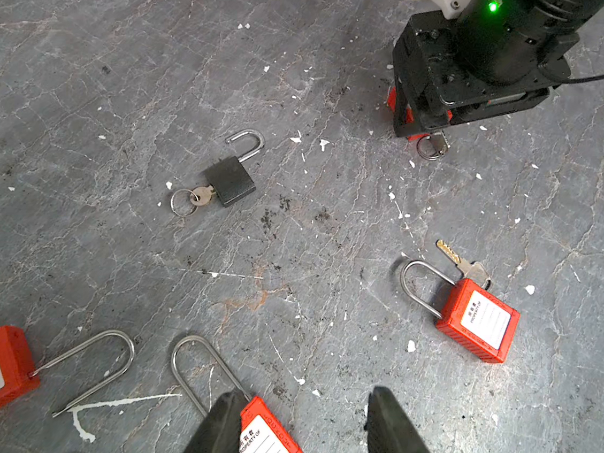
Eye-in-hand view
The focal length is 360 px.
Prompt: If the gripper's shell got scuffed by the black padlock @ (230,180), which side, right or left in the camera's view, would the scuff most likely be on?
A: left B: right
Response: A

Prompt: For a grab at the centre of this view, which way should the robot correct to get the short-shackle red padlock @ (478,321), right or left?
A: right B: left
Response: A

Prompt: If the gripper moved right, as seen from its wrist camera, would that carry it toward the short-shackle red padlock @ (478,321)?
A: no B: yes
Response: B

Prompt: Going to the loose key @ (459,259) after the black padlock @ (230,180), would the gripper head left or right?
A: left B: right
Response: B

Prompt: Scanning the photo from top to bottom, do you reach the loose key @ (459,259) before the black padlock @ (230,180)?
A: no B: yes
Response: A

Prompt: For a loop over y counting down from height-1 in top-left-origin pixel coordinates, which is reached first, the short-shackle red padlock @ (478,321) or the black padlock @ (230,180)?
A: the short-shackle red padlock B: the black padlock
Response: A

